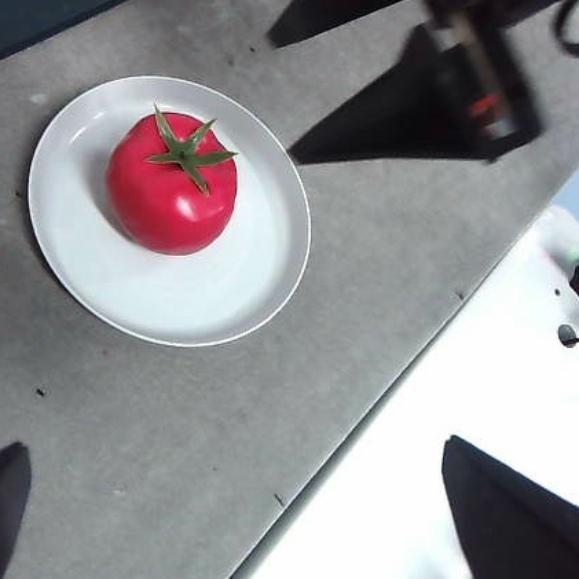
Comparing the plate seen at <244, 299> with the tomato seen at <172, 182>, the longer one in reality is the plate.
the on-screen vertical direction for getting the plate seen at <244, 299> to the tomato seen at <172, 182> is up
